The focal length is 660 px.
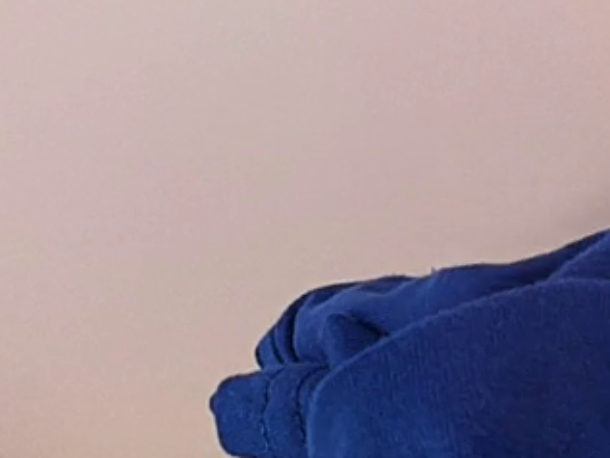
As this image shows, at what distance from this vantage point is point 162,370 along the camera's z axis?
26.91 inches

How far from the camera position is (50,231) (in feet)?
2.020

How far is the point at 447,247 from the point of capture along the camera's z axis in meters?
0.516

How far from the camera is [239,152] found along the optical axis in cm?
51.4

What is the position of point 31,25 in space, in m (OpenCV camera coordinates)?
(-0.231, -0.161, 0.496)

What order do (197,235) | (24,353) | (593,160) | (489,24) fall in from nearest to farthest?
1. (489,24)
2. (593,160)
3. (197,235)
4. (24,353)

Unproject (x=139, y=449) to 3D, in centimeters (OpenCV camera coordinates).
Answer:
(-21.2, 27.8, 78.5)

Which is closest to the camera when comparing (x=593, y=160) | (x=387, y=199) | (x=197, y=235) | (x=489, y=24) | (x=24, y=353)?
(x=489, y=24)

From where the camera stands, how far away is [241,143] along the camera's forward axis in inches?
20.02

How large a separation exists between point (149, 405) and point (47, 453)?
264 millimetres

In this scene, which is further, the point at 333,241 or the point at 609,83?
the point at 333,241

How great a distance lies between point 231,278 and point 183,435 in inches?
10.36

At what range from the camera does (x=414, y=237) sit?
1.698ft

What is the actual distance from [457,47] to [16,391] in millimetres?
693

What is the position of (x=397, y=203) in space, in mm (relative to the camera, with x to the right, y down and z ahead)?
(71, -20, 504)

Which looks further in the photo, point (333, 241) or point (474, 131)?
point (333, 241)

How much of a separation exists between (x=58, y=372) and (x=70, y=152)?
311 millimetres

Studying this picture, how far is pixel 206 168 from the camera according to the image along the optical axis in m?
0.529

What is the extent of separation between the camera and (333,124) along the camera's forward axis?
18.91 inches

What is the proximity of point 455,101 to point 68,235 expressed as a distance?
1.268 ft

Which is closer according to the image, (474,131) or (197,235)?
(474,131)

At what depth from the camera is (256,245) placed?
560mm

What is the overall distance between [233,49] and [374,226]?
0.177 metres
